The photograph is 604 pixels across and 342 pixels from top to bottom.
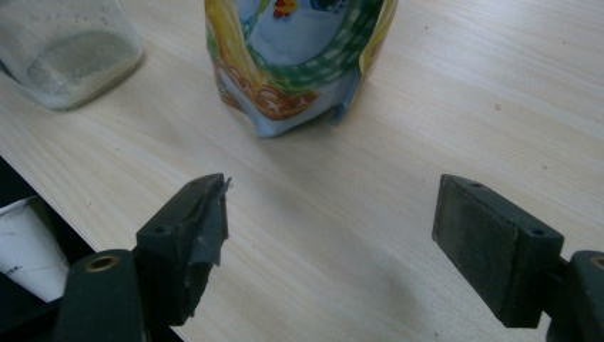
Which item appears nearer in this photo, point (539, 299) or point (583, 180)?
point (539, 299)

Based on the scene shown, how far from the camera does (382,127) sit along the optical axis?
0.17m

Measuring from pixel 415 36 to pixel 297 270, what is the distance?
6.65 inches

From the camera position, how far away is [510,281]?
0.223ft

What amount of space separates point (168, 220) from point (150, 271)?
0.037ft

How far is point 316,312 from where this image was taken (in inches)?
4.79

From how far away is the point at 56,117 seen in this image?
0.600 feet

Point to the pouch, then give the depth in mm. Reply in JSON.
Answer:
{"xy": [299, 57], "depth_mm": 115}

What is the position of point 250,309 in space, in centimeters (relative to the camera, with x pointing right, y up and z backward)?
(-2.1, -5.6, -12.3)

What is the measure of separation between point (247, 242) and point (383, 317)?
6.4cm

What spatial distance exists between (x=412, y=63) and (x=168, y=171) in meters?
0.16

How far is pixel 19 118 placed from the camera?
18.4 centimetres

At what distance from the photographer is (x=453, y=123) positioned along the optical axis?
6.53 inches

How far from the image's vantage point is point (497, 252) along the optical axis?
0.07 m

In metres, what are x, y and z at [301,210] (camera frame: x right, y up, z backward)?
(0.000, -0.018, -0.144)

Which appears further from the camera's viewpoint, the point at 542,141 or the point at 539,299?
the point at 542,141

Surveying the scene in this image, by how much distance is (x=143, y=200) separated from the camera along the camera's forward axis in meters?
0.15
